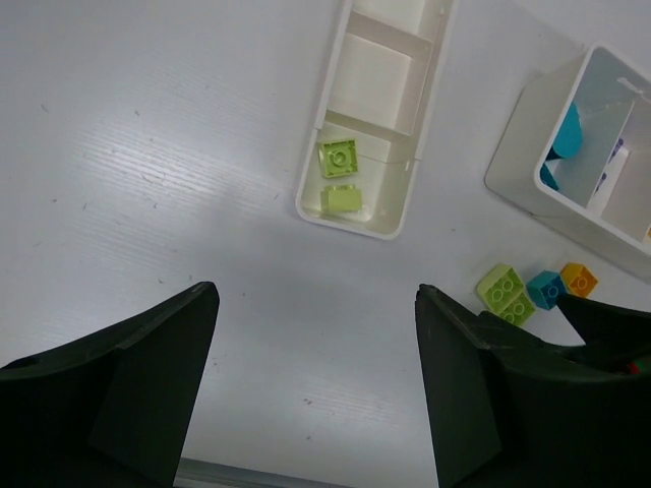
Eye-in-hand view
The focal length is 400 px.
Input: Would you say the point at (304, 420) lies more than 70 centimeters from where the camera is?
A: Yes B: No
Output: B
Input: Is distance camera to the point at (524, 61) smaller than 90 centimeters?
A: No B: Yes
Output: B
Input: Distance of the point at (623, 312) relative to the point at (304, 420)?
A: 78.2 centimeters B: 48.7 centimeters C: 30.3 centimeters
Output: C
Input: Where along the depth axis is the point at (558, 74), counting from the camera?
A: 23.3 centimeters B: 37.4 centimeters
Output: B
